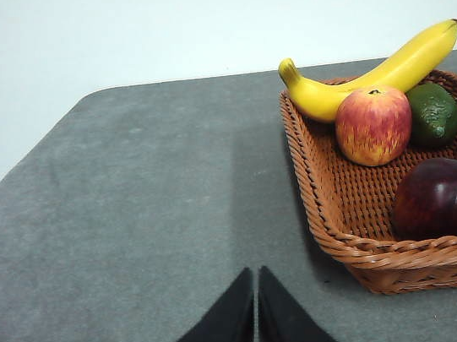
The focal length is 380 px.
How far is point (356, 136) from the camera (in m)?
0.349
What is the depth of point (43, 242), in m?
0.336
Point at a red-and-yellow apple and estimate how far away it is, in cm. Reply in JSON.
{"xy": [372, 124], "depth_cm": 33.7}
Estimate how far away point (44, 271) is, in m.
0.305
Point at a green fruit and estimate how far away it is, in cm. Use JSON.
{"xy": [434, 109], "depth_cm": 35.8}
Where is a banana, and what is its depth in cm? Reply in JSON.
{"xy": [316, 99], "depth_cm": 38.7}
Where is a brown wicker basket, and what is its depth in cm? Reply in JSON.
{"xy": [346, 196], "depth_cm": 33.6}
